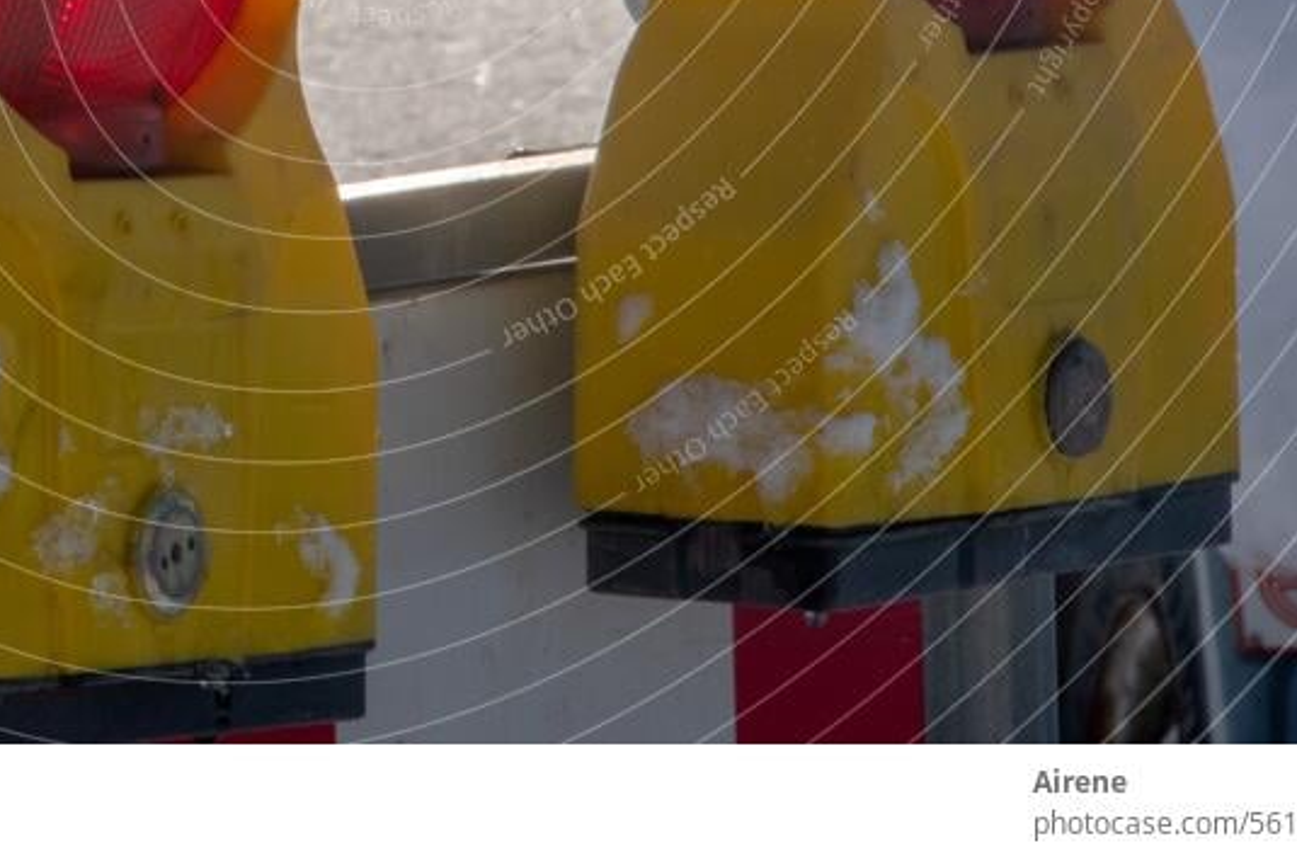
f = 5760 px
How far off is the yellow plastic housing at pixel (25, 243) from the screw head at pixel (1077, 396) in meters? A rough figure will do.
0.3
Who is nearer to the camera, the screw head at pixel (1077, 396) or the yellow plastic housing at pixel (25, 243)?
yellow plastic housing
